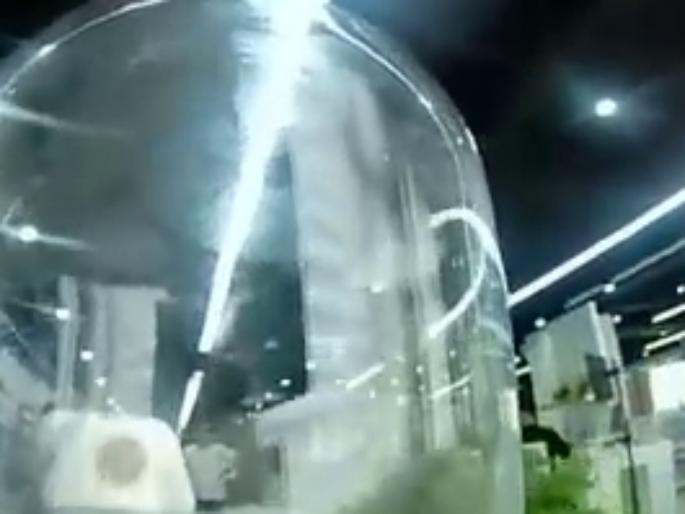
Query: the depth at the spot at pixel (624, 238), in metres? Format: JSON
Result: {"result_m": 4.26}
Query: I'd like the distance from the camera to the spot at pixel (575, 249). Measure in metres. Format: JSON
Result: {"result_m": 4.36}
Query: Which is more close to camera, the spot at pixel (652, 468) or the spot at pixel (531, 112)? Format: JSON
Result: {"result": "spot at pixel (531, 112)"}
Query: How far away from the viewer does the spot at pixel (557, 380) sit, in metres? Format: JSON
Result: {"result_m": 4.40}
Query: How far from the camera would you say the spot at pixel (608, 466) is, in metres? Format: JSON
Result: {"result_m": 3.67}
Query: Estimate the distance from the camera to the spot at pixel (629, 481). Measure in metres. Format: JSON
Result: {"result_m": 3.59}
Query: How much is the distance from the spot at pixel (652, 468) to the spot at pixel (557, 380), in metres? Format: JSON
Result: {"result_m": 1.15}
